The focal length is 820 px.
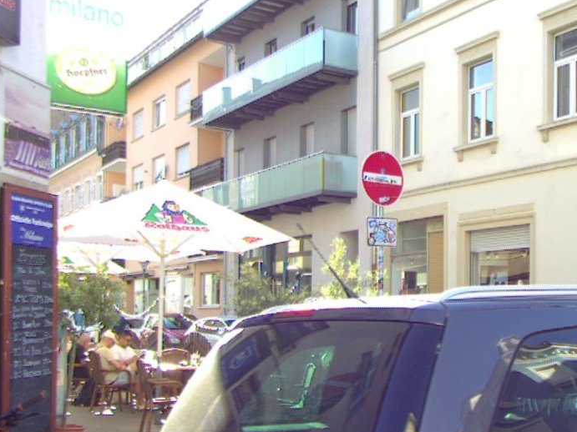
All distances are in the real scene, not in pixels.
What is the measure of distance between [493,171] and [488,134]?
0.85 meters

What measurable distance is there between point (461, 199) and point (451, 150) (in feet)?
4.42

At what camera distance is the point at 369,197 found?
8.97 m

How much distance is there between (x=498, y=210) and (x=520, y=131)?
1.82 meters

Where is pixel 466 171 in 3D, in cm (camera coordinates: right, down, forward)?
(452, -105, 2008)

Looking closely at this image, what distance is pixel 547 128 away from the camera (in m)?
17.9

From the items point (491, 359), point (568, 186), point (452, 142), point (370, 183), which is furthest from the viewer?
point (452, 142)

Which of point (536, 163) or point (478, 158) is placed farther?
point (478, 158)

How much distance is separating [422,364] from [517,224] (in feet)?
57.5

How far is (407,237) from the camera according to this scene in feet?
78.3

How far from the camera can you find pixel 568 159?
17327 millimetres

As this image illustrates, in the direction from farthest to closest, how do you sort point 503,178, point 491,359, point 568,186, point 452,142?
point 452,142 → point 503,178 → point 568,186 → point 491,359

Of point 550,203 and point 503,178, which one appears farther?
point 503,178

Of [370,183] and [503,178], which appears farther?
[503,178]

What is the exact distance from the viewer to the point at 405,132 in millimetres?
22801

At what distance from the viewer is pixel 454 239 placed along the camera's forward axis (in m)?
20.3

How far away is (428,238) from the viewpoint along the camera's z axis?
71.1 feet

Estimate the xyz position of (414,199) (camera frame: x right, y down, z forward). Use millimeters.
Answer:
(3541, -409, 21887)

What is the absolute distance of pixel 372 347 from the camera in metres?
2.11

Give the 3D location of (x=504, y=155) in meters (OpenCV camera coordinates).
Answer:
(5.19, -1.35, 19.04)

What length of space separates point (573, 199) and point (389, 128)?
282 inches

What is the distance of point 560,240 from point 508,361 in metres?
16.1

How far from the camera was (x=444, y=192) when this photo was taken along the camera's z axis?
20.8m
